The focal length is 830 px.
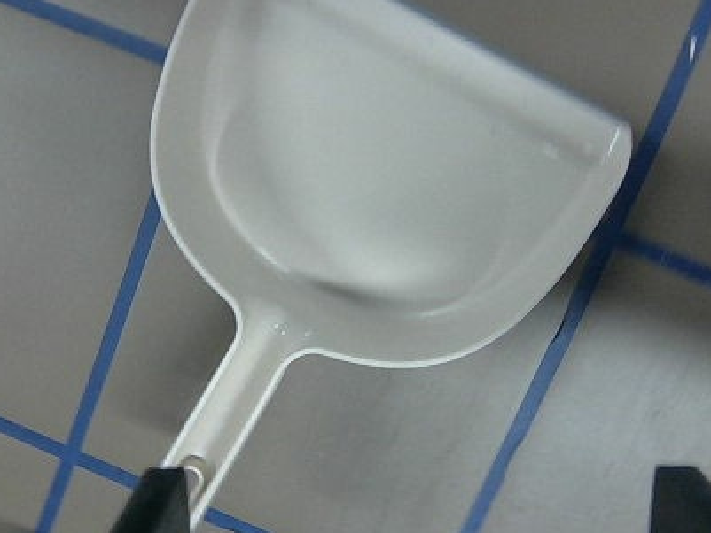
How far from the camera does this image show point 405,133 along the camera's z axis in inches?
17.37

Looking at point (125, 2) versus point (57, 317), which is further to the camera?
point (57, 317)

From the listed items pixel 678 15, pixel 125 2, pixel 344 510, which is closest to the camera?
pixel 678 15

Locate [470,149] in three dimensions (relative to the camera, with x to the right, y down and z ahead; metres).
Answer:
(0.061, -0.062, 0.438)

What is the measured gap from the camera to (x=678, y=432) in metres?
0.453

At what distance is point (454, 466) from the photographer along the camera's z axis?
1.546 feet

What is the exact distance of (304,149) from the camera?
0.449 meters

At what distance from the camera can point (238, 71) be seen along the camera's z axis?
446 millimetres

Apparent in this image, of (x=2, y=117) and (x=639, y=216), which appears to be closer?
(x=639, y=216)

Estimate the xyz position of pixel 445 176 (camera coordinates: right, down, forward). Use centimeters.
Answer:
(4.8, -4.8, 44.2)

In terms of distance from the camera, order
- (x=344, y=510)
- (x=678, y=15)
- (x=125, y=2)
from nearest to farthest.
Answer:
(x=678, y=15)
(x=125, y=2)
(x=344, y=510)

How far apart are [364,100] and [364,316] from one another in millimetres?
117

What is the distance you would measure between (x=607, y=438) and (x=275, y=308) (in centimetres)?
20.0

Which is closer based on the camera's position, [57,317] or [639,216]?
[639,216]

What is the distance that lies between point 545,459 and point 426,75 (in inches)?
8.77

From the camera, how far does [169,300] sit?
47.6 centimetres

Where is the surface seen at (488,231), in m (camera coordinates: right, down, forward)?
(0.071, -0.019, 0.444)

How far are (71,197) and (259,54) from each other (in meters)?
0.136

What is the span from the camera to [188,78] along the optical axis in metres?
0.437

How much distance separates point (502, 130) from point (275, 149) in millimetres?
122

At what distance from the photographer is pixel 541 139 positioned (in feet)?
1.417

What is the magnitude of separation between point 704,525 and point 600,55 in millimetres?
343

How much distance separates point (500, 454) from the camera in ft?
1.533
